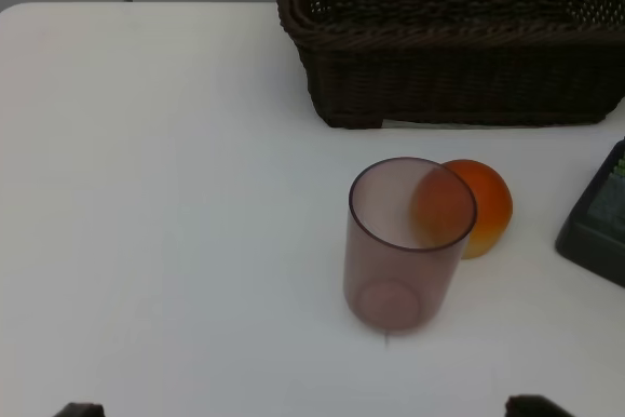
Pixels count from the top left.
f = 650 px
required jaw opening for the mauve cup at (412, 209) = 6.4 cm.
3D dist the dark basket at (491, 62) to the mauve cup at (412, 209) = 13.6 cm.
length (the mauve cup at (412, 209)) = 10.7 cm.
